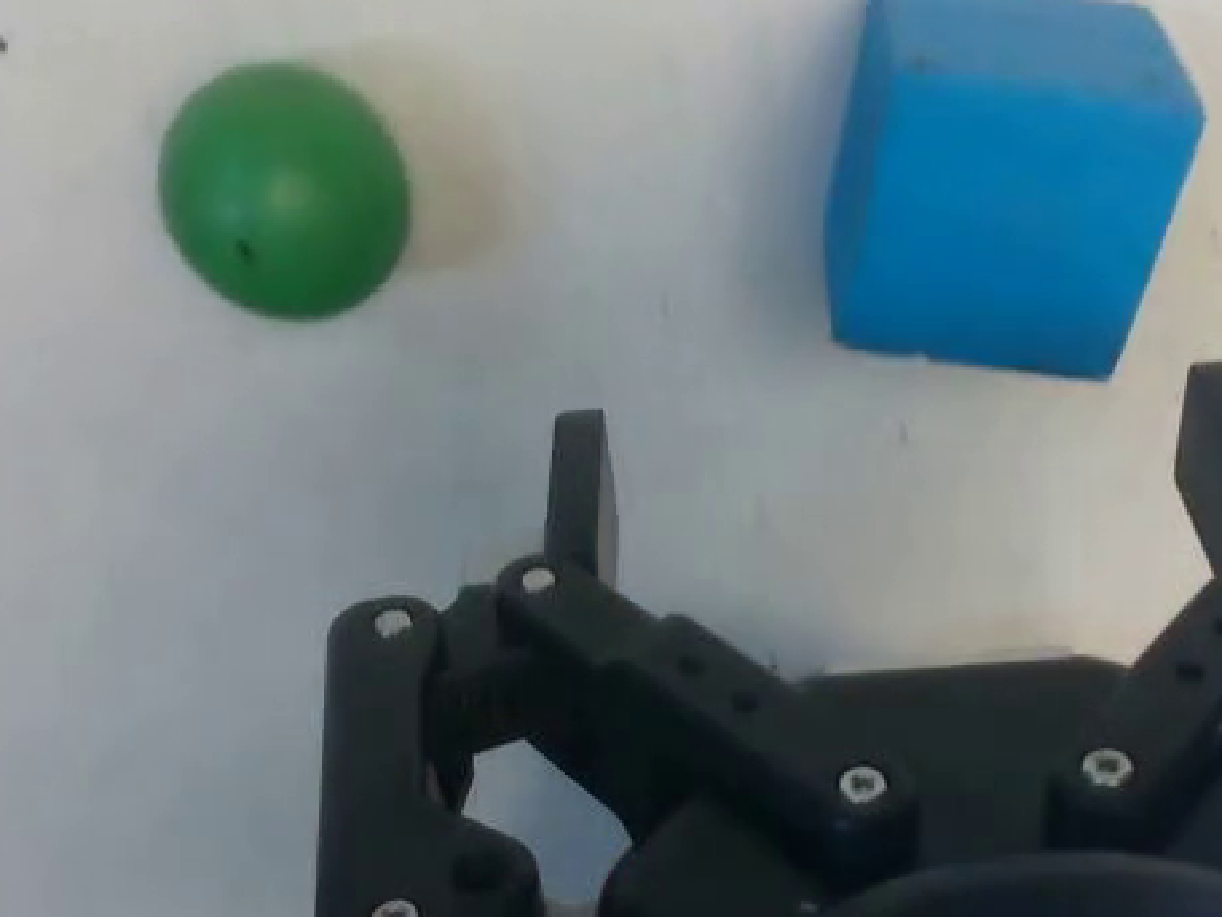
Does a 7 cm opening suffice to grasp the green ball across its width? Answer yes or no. Yes
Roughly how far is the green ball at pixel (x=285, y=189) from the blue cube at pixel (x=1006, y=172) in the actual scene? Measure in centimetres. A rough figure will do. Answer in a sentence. distance from the green ball to the blue cube is roughly 12 cm
